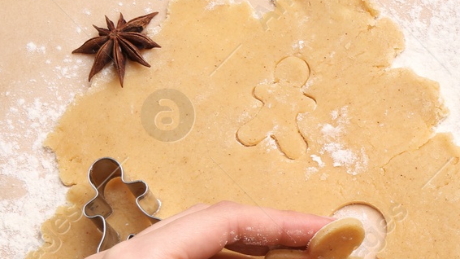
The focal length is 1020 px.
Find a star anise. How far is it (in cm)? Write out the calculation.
Location: (119, 44)
Edge pixels: (88, 74), (158, 11)
Size in pixels = sqrt((158 - 88)**2 + (74 - 11)**2) = 94 px
True size ~ 3.6 cm
Depth = focal length * true size / size in pixels = 1020 * 3.6 / 94 = 39.1 cm
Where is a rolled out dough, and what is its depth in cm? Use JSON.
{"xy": [319, 173], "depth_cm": 37.7}
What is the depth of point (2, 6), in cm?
39.7
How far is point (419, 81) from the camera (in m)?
0.38
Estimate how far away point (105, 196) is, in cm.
37.3
